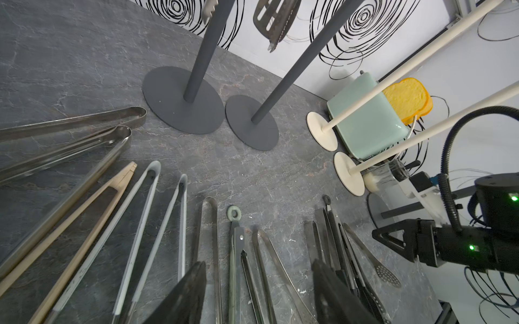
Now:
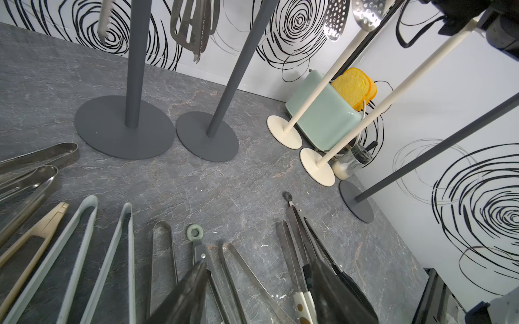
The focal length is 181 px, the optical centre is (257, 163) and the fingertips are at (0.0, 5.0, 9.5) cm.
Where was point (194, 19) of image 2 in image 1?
[281, 8]
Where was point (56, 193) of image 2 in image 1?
[126, 152]
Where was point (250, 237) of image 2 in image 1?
[281, 229]
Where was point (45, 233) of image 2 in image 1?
[119, 186]
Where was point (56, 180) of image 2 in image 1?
[128, 140]
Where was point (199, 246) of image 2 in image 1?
[238, 227]
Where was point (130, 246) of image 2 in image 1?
[183, 214]
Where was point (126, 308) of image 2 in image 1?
[175, 267]
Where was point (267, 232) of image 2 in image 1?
[296, 228]
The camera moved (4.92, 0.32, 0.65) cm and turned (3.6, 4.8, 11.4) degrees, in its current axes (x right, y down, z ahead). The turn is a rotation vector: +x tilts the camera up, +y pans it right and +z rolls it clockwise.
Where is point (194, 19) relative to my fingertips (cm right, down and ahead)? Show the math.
In image 1: (281, 8)
Lens distortion: small
With the camera's turn undone = (281, 8) rotated by (-3.6, -4.8, -11.4) degrees = (237, 27)
Disparity in x = 237 − 194 = 43 px
Pixels from centre = 237 − 257 = -20 px
Depth = (focal length × move right − pixels from centre × move ahead) / disparity = (181 × 4.92 − (-20) × 0.65) / 43 = (890.52 − (-13)) / 43 = 903.52 / 43 = 21.0 cm
Right of the camera ≈ -7.3 cm
Down from the camera ≈ -15.7 cm
Offset = (right, down, depth) − fingertips = (-7.3, -15.7, 21.0) − (0.0, 5.0, 9.5) = (-7.3, -20.7, 11.5) cm
Between the fingers? no
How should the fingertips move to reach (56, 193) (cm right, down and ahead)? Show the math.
In image 1: (126, 152)
Lens distortion: small
With the camera's turn undone = (126, 152) rotated by (-3.6, -4.8, -11.4) degrees = (103, 192)
Disparity in x = 103 − 56 = 47 px
Pixels from centre = 103 − 257 = -154 px
Depth = (focal length × move right − pixels from centre × move ahead) / disparity = (181 × 4.92 − (-154) × 0.65) / 47 = (890.52 − (-100.1)) / 47 = 990.62 / 47 = 21.1 cm
Right of the camera ≈ -23.5 cm
Down from the camera ≈ 3.2 cm
Offset = (right, down, depth) − fingertips = (-23.5, 3.2, 21.1) − (0.0, 5.0, 9.5) = (-23.5, -1.8, 11.6) cm
Between the fingers? no
